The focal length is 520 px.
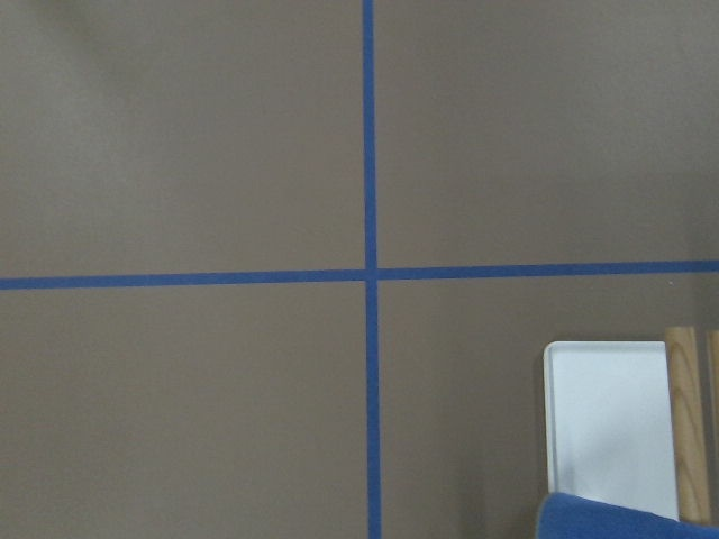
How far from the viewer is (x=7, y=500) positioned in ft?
1.27

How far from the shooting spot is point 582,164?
44.4cm

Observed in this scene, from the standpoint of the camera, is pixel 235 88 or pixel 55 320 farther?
pixel 235 88

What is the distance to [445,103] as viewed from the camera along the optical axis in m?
0.45

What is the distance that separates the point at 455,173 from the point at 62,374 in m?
0.35

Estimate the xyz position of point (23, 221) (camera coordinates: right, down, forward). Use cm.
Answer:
(-27.3, -4.1, 42.2)

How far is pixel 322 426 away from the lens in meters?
0.40

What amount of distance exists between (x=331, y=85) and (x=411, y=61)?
73 mm

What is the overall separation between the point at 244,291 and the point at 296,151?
0.12 metres

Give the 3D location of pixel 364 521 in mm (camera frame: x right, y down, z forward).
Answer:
(3, 187, 393)

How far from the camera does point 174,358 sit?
1.339 ft

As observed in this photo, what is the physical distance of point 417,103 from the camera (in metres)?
0.45

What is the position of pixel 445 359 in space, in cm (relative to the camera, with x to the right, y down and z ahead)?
(6.8, 6.9, 41.4)

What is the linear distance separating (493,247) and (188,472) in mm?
297

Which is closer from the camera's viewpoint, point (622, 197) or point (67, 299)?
point (67, 299)

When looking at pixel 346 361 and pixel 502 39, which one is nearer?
pixel 346 361

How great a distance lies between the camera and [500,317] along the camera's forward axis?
0.42 metres

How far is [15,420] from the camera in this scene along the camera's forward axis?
0.40m

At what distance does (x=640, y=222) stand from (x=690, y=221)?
43mm

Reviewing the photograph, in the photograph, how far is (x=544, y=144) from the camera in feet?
1.46

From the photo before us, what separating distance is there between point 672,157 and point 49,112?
0.53 metres
